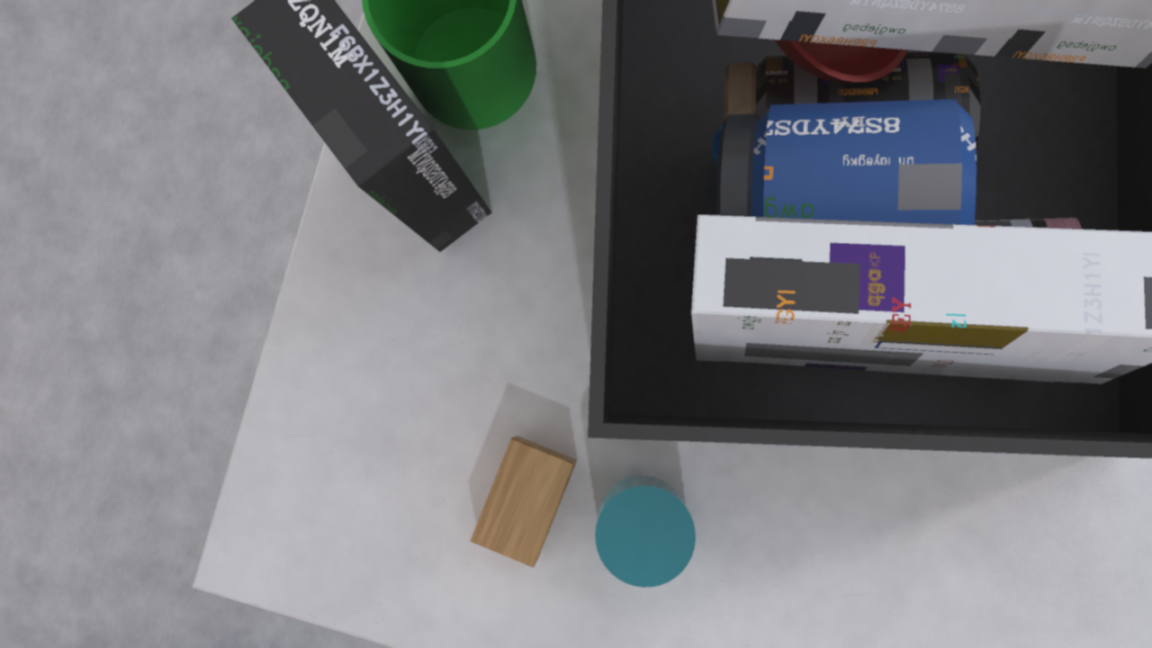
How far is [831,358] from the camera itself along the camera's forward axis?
0.388 m

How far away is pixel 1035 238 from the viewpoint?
1.056 ft

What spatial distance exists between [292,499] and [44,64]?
1.259 meters

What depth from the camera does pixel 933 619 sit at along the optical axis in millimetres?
556

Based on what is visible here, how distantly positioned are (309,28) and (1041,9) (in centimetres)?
30.2

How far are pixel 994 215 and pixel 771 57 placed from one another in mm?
182

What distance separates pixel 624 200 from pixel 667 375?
107 mm

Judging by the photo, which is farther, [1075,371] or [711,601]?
[711,601]

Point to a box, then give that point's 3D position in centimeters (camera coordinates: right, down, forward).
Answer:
(364, 115), at (-8.8, -8.6, 40.4)

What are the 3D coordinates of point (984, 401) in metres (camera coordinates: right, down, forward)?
(0.234, 0.045, 0.561)

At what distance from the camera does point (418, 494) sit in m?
0.575

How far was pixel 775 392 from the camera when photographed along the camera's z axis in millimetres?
567

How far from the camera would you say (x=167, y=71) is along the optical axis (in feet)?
4.962

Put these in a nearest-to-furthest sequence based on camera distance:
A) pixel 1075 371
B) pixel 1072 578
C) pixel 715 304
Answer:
pixel 715 304 → pixel 1075 371 → pixel 1072 578

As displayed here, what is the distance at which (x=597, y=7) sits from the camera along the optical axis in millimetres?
592

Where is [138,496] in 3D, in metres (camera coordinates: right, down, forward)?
(-0.655, 0.258, 1.464)

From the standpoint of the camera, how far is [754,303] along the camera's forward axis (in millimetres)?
330

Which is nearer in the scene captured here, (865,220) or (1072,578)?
(865,220)
